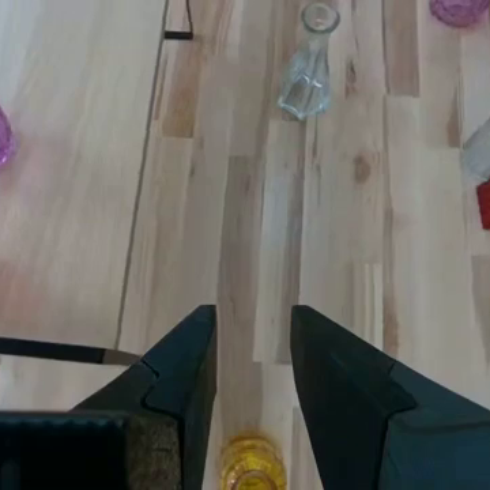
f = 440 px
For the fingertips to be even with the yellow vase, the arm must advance sixteen centimetres.
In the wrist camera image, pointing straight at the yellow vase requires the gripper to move down.
